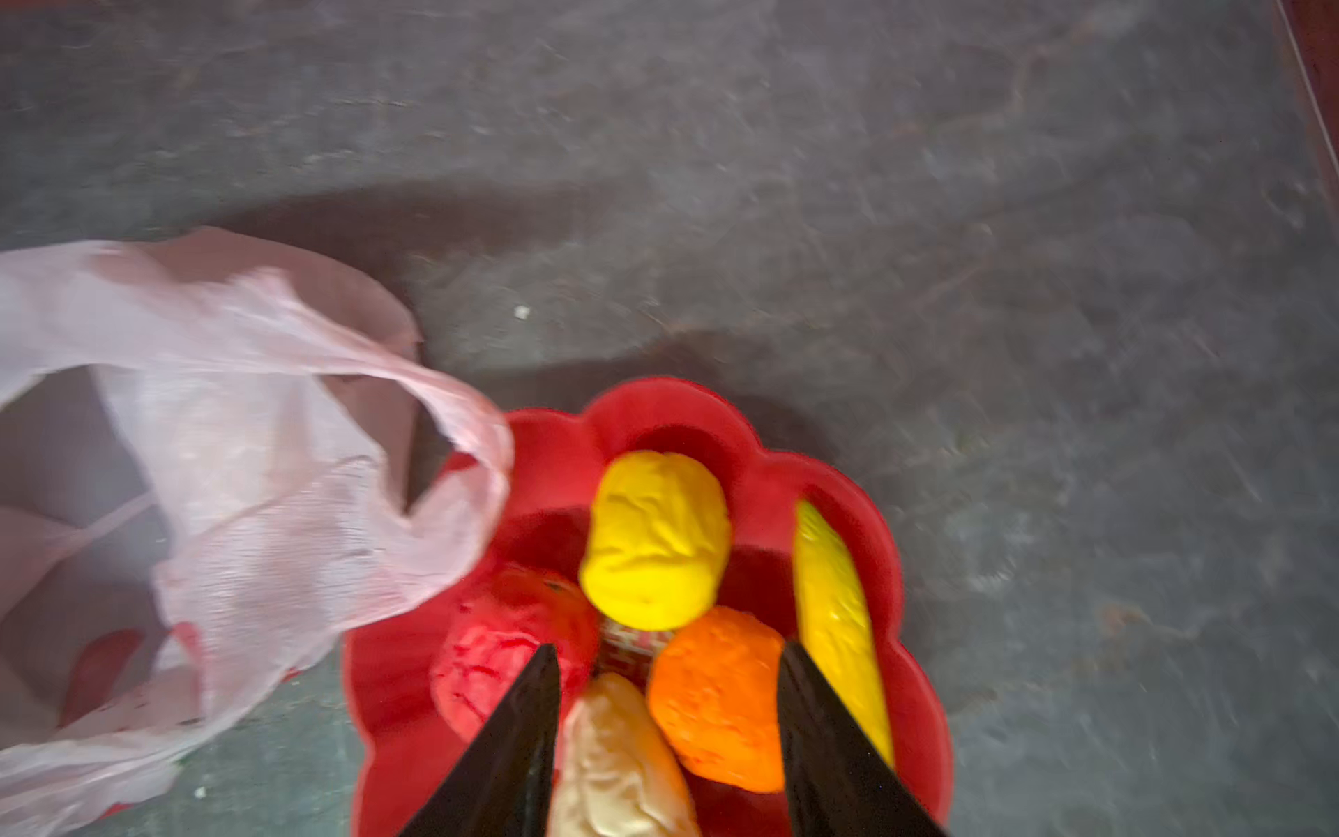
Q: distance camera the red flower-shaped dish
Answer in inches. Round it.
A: I'd estimate 9in.
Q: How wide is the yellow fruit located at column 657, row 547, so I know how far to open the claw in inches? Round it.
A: My estimate is 2in.
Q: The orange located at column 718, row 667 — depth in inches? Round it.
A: It's roughly 7in from the lens.
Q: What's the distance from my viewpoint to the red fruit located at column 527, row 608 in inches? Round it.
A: Estimated at 8in.
